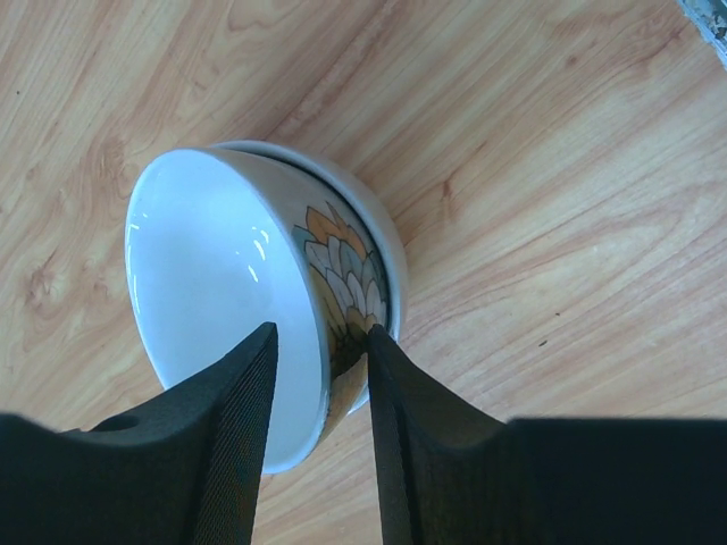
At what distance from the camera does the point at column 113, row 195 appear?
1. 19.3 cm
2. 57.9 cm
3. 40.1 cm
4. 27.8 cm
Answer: 4.
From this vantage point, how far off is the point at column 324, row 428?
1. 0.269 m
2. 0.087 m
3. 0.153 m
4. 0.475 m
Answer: 3.
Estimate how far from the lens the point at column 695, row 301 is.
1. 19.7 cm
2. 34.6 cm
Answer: 1.
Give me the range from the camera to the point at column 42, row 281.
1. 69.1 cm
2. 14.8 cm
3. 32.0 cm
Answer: 3.
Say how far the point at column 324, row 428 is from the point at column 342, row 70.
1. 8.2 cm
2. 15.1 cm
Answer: 2.
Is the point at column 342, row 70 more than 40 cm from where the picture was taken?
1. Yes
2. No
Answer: 2.
